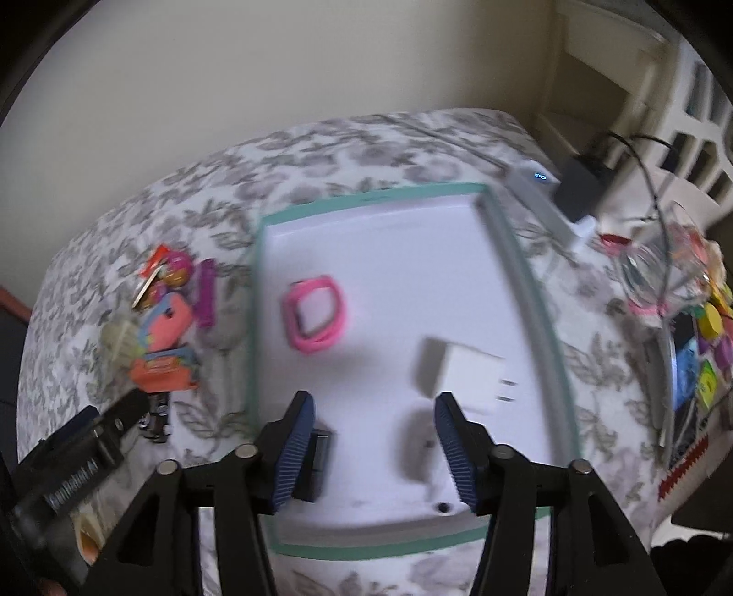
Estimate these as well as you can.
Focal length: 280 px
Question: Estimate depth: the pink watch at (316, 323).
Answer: 23.0 cm

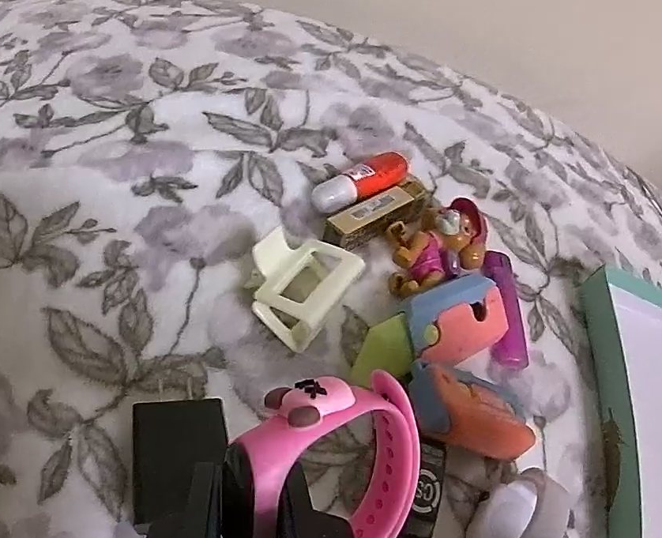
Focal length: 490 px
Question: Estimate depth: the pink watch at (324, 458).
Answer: 21.0 cm

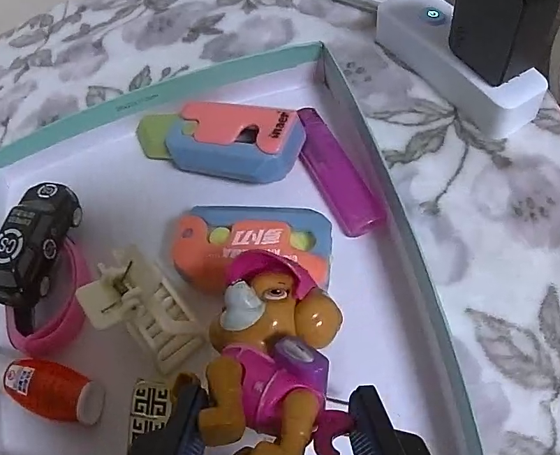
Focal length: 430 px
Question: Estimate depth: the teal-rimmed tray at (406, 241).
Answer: 18.1 cm

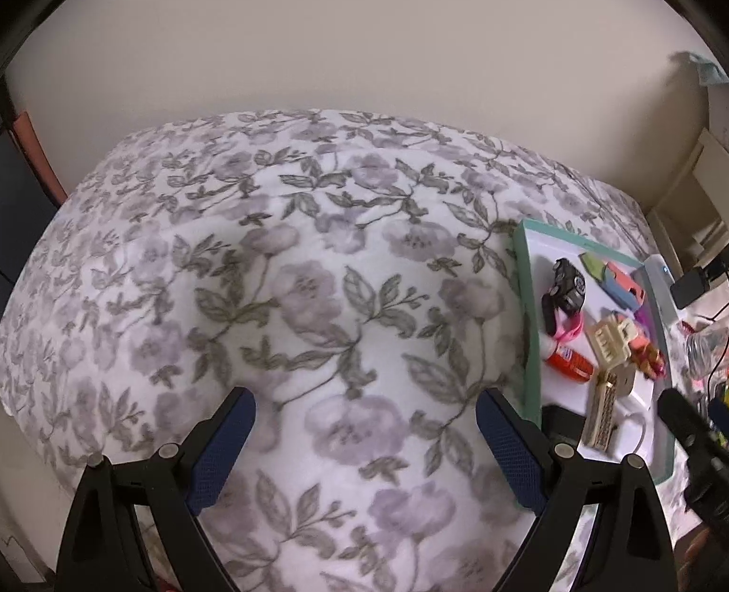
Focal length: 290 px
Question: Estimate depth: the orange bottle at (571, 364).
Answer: 20.8 cm

